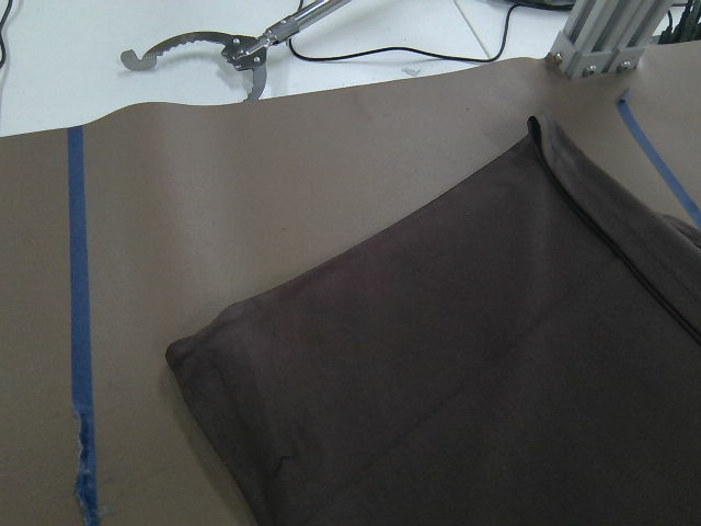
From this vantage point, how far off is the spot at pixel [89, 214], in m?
~0.316 meters

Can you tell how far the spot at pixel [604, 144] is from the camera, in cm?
~37.8 centimeters

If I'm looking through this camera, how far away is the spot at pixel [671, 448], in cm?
~26.6 centimeters

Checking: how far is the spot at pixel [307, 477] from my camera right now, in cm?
~24.9 centimeters

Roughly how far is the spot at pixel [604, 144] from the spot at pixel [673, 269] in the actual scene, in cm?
~10.8 centimeters

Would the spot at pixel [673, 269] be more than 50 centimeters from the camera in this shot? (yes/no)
no

